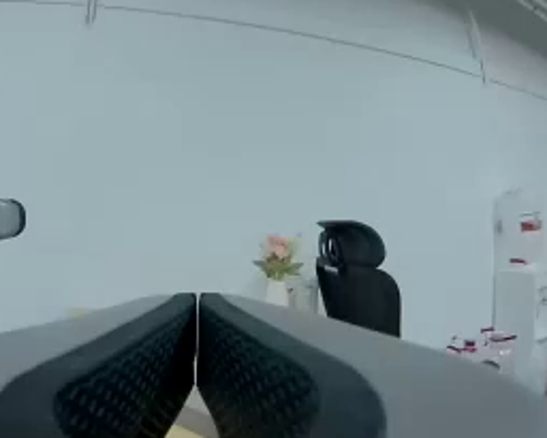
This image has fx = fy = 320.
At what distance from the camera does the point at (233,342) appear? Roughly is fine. The camera is separated from the point at (233,342) by 10 cm.
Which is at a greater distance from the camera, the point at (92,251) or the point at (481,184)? In terms of distance to the camera, between the point at (92,251) and the point at (481,184) the larger belongs to the point at (481,184).
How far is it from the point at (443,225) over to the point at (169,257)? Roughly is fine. The point at (169,257) lies at a distance from the point at (443,225) of about 149 cm.
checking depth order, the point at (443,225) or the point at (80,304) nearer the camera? Of the point at (443,225) and the point at (80,304), the camera is closer to the point at (80,304).
